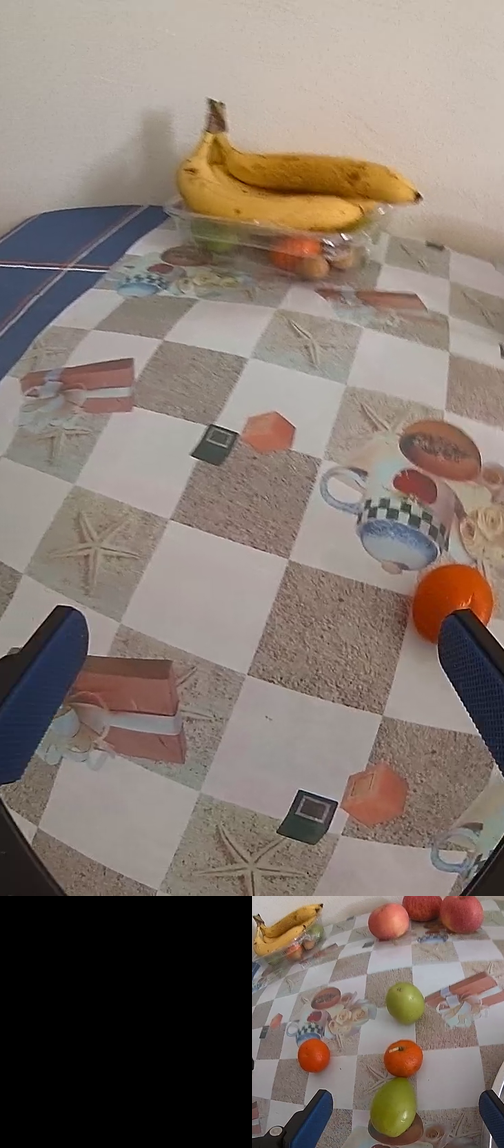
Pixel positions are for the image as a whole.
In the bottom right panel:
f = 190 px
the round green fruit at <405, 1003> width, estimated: 1.7 in
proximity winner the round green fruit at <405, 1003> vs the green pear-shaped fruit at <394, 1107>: The green pear-shaped fruit
